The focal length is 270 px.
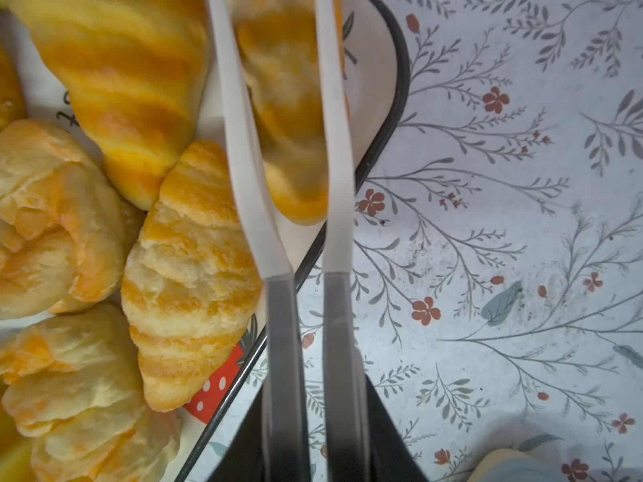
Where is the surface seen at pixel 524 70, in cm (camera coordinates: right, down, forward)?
(11.8, -9.3, 15.6)

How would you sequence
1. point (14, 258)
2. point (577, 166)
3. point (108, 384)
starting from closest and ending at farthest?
point (14, 258), point (108, 384), point (577, 166)

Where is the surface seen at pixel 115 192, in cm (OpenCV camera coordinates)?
(-10.7, -2.4, 13.7)

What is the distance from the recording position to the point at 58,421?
0.140m

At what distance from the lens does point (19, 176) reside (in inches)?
4.61

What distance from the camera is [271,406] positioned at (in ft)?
0.203

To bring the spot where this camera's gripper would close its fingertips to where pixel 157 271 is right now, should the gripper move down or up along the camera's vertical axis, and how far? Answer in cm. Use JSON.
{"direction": "up", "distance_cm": 3.5}

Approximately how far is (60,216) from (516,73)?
0.247 m

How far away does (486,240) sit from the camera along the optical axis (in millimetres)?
172

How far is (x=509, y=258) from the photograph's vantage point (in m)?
0.174

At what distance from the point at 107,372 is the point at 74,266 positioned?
55mm

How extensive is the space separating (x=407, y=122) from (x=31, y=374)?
9.23 inches

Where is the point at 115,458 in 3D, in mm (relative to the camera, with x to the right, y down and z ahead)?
(-107, 106, 141)

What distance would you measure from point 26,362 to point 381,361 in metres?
0.194

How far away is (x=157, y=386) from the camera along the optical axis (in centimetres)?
14.4

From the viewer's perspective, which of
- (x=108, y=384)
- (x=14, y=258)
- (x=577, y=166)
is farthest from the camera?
(x=577, y=166)

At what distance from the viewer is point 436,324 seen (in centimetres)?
18.0

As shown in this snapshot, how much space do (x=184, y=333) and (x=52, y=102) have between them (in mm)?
148

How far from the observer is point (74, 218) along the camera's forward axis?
0.118 meters

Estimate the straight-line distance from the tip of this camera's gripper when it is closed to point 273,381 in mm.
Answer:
40

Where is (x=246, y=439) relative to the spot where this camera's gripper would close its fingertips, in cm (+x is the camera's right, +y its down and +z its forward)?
(-1.6, -0.4, -3.1)

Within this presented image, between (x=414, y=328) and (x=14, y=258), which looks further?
(x=414, y=328)

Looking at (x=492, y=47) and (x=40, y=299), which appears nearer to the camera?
(x=40, y=299)

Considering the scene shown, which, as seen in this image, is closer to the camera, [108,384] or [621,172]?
[108,384]

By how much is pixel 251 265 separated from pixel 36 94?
155 mm

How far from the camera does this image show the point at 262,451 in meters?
0.063

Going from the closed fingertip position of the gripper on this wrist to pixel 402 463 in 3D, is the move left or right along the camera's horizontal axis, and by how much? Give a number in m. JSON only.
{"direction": "right", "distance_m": 0.020}
